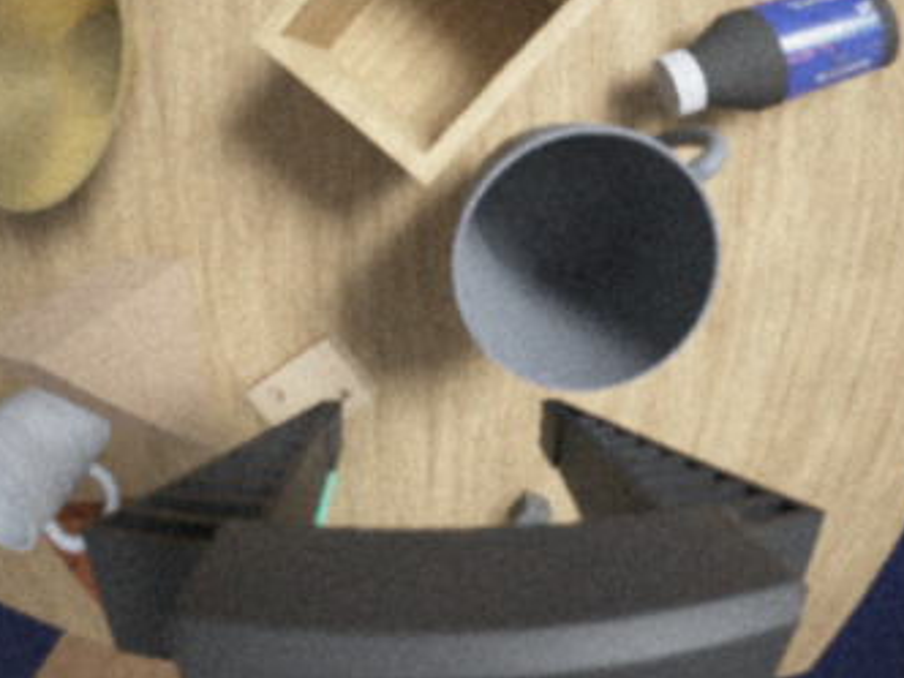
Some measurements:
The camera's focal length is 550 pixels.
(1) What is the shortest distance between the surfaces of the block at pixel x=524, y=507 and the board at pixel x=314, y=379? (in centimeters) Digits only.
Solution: 11.9
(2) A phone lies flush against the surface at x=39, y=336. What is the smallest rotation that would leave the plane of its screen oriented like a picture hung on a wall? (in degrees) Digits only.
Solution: 0
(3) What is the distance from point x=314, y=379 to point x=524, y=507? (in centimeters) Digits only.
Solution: 15.5
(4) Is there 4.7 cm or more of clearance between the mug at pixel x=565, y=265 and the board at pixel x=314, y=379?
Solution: yes
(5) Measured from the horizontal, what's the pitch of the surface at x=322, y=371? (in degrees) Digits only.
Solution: 0
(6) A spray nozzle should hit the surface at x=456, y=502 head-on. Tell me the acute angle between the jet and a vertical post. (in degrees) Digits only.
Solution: 0
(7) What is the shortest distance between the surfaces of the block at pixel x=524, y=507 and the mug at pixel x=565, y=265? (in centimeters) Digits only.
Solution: 14.1
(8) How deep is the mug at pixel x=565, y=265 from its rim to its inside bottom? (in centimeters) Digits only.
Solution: 10.7
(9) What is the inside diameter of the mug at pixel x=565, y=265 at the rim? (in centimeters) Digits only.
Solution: 9.0
